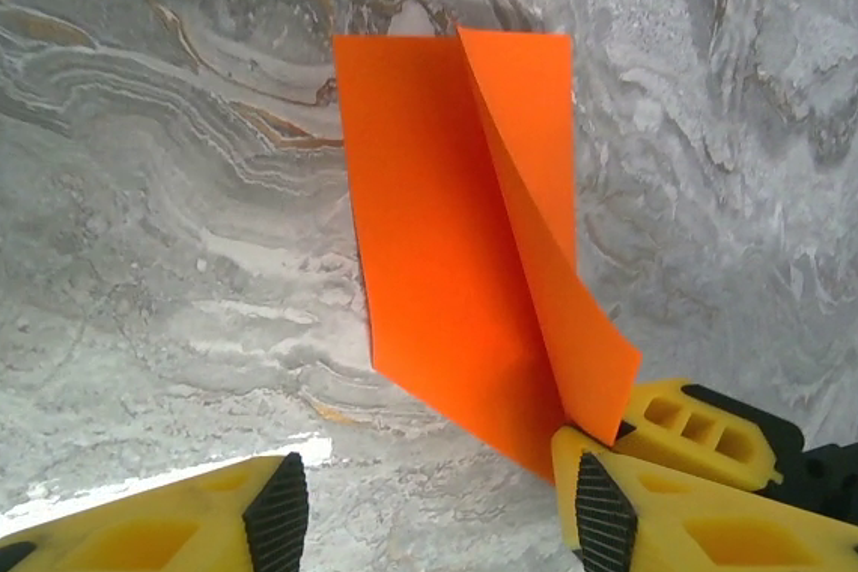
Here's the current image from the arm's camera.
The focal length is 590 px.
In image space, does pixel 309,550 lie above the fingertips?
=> no
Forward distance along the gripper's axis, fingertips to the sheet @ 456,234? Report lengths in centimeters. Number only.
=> 10.8
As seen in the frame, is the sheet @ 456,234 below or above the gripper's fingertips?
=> above
